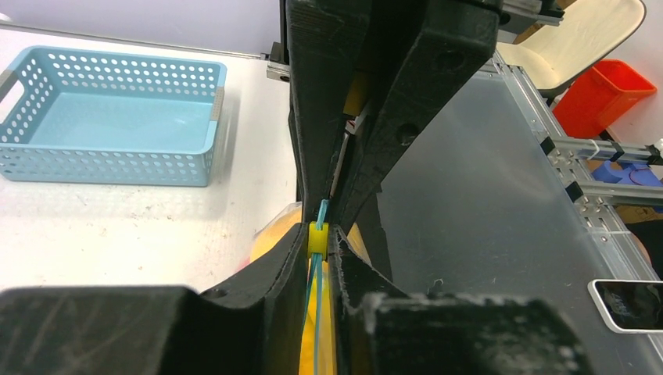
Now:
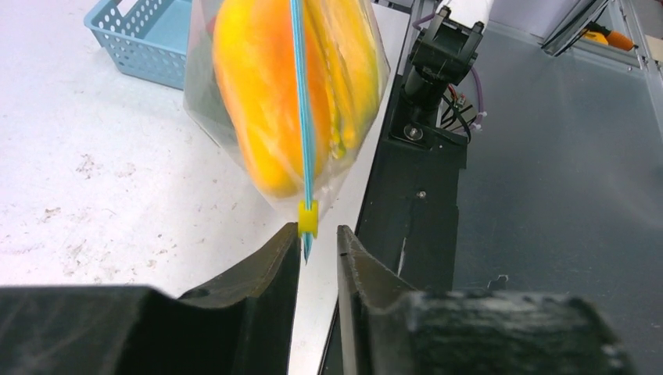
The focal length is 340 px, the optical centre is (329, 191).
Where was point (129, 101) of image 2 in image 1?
[25, 209]
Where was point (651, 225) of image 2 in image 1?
[542, 199]
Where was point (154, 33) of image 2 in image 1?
[41, 134]
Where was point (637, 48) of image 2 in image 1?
[492, 57]
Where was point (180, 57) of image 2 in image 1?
[75, 153]
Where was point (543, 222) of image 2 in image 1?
[459, 221]
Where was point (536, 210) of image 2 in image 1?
[450, 212]
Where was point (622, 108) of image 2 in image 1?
[494, 108]
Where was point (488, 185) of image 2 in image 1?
[404, 201]
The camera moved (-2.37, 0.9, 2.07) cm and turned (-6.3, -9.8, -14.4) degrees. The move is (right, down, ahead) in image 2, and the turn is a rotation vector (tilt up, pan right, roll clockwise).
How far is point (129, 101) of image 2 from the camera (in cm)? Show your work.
In image 1: (25, 209)
Lens distortion: small
Corrected for the turn = (25, 209) rotated by (6.3, 9.8, 14.4) degrees = (122, 111)
Shift in y = 111 - 101 = 10 px
Pixels from centre = 111 - 191 = -80 px
Depth = (focal length × move down - pixels from centre × move ahead) / shift = (340 × 0.9 - (-80) × 2.07) / 10 = (306 - (-165.6)) / 10 = 471.6 / 10 = 47.2 cm
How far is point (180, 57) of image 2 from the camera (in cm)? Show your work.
In image 1: (75, 153)
Lens distortion: small
Corrected for the turn = (75, 153) rotated by (6.3, 9.8, 14.4) degrees = (170, 70)
Shift in y = 70 - 57 = 13 px
Pixels from centre = 70 - 191 = -121 px
Depth = (focal length × move down - pixels from centre × move ahead) / shift = (340 × 0.9 - (-121) × 2.07) / 13 = (306 - (-250.47)) / 13 = 556.47 / 13 = 42.8 cm
